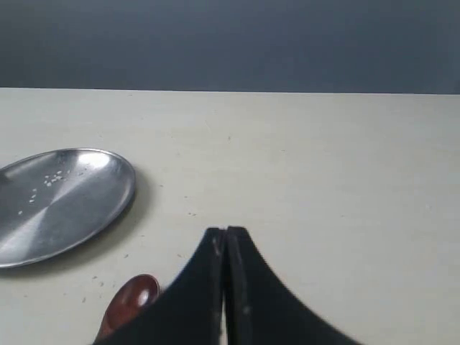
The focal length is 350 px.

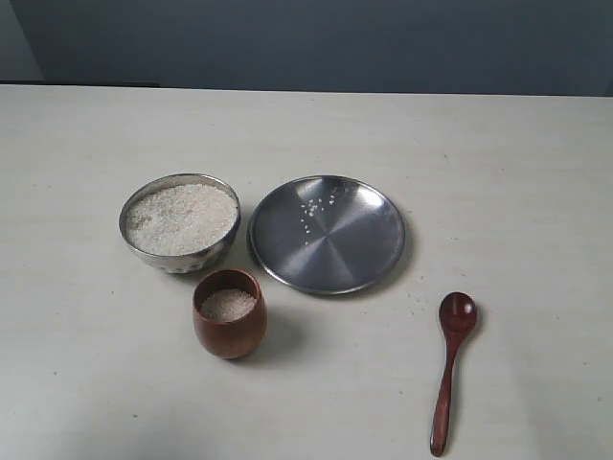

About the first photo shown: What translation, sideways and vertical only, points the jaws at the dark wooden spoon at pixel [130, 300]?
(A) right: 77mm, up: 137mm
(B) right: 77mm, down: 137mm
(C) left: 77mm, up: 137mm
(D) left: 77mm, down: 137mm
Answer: D
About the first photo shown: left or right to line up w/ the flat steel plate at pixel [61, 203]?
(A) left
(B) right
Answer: A
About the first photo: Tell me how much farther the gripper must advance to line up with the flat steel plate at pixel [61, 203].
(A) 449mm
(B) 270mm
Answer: B
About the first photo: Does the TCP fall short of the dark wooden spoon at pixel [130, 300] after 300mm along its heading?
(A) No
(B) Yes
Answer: A
